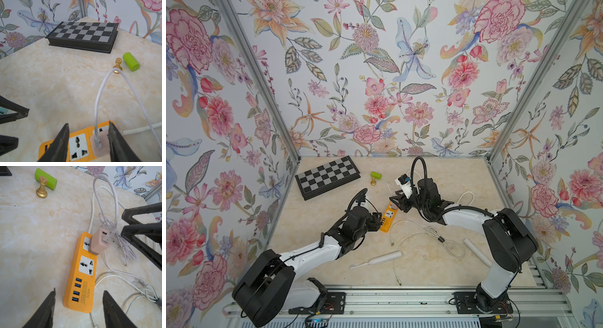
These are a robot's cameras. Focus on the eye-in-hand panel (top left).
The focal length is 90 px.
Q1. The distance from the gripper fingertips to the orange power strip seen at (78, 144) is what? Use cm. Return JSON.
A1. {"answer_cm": 10.1}

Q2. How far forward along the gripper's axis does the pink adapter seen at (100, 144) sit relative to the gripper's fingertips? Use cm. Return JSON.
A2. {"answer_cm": 1.4}

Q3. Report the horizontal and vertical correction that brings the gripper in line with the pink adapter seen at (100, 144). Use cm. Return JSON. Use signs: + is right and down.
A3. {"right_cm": 1.6, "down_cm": 5.0}

